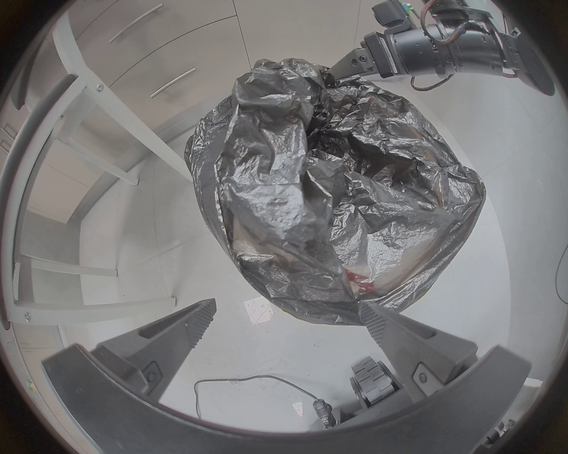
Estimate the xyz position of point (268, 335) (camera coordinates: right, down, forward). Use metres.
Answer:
(-0.035, 0.254, 0.308)

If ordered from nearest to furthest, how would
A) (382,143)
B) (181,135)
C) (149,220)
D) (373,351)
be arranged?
(382,143) → (373,351) → (149,220) → (181,135)

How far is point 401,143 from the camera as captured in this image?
0.417 ft

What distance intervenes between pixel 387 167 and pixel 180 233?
0.493 metres

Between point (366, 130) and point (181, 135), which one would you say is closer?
point (366, 130)

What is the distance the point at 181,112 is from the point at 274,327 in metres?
0.706

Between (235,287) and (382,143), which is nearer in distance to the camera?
(382,143)

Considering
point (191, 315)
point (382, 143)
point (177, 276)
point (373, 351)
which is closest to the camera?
point (191, 315)

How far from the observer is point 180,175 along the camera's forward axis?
44.4 cm

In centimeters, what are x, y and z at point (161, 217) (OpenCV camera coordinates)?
(-39.4, -3.0, 41.4)

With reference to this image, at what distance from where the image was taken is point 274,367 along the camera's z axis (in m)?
0.285

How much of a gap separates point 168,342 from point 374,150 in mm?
232

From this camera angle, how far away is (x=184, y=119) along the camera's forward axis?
452 millimetres

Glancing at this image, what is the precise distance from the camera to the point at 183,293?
0.350 m

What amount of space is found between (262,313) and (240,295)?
0.067 meters

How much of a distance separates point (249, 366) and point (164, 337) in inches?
15.23

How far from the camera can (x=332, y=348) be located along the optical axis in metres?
0.288

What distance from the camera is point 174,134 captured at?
1.597 ft

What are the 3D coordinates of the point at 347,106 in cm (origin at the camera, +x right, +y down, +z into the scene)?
(7.5, -14.2, 14.4)

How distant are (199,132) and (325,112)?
0.143 m

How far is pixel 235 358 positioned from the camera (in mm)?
297

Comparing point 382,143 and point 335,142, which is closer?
point 382,143

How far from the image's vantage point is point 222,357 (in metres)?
0.300
